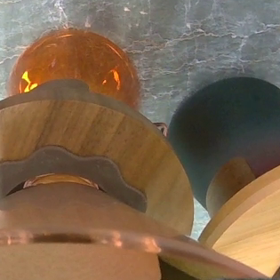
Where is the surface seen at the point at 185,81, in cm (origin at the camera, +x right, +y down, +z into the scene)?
(2.9, -3.9, 27.3)

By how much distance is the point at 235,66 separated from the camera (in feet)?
0.896

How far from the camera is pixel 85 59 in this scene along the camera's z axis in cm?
24.7

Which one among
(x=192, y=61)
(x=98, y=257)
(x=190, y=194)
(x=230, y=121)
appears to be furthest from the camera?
(x=192, y=61)

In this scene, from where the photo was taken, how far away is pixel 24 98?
0.398ft

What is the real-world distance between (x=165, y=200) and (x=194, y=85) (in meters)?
0.147

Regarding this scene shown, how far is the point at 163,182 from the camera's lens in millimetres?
140

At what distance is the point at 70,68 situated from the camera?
245mm

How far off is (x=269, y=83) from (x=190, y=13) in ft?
0.232

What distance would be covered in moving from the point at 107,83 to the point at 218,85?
7.3 cm

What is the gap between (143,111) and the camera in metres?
0.278

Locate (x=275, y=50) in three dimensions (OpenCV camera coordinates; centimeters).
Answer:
(8.5, -5.7, 27.3)

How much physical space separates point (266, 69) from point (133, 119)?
0.177 meters

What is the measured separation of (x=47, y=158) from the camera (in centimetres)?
12.6

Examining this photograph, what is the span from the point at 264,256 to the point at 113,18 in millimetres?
165

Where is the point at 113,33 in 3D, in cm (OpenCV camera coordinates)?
(-1.8, -6.8, 25.2)

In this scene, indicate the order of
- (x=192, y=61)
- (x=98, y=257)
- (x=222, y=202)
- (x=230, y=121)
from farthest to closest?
(x=192, y=61)
(x=230, y=121)
(x=222, y=202)
(x=98, y=257)

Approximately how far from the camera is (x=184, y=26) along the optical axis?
0.843 feet

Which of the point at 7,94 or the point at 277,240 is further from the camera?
the point at 7,94

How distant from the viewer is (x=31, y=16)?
239 mm

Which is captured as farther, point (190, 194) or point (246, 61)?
point (246, 61)

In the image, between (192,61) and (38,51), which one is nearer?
(38,51)

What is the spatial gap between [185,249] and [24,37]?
20.9 centimetres
